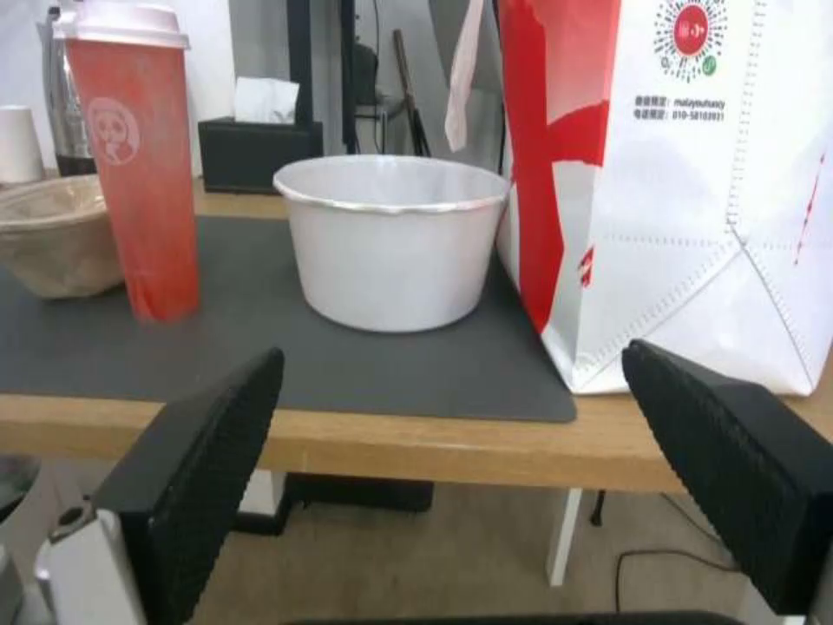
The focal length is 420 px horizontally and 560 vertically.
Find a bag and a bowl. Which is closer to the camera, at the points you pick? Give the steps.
Bag: at (695, 191), depth ≈ 27.4 cm
Bowl: at (395, 242), depth ≈ 33.6 cm
Comparison: 27.4 < 33.6
Closer: bag
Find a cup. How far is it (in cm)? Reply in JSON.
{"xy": [140, 165], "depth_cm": 33.0}
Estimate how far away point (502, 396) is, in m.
0.307
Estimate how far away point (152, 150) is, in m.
0.331
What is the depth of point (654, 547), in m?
1.330
